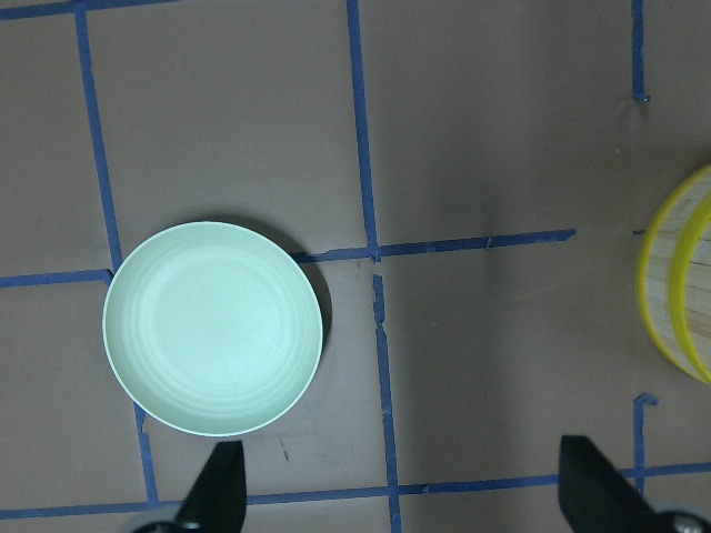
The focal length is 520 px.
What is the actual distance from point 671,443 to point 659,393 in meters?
0.054

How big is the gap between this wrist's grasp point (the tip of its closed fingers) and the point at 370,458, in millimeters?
376

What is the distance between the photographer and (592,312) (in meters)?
0.487

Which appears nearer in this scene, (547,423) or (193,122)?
(193,122)

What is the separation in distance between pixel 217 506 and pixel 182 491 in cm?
46.2

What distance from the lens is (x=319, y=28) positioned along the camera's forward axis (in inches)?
18.02

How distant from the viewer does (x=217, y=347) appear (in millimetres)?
496

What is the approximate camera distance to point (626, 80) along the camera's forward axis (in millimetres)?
457

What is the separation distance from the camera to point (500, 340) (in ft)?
1.616

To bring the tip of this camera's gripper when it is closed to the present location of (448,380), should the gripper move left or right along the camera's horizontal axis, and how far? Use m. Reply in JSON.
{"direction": "right", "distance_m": 0.075}

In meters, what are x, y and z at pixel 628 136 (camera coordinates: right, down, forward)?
(0.243, -0.119, 0.463)

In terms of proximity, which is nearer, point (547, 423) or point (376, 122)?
point (376, 122)

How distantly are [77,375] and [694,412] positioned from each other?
1.984 feet

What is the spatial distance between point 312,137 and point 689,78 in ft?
1.112

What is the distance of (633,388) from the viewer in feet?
1.626

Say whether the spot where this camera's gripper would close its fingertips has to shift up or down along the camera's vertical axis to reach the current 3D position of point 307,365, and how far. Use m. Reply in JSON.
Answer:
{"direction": "down", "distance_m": 0.034}

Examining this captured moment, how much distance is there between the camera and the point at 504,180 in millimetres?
472

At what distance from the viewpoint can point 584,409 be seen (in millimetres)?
500

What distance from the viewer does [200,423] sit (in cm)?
49.7

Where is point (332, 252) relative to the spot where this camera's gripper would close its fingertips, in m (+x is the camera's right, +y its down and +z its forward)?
(-0.037, -0.072, 0.324)

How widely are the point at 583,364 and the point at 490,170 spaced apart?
0.207m

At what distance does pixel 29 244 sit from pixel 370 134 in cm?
34.1

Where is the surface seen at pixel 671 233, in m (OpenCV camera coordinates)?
(0.269, -0.030, 0.442)

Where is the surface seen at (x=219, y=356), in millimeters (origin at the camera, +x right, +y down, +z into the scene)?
(-134, 85, 497)

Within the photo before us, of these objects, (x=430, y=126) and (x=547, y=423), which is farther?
(x=547, y=423)
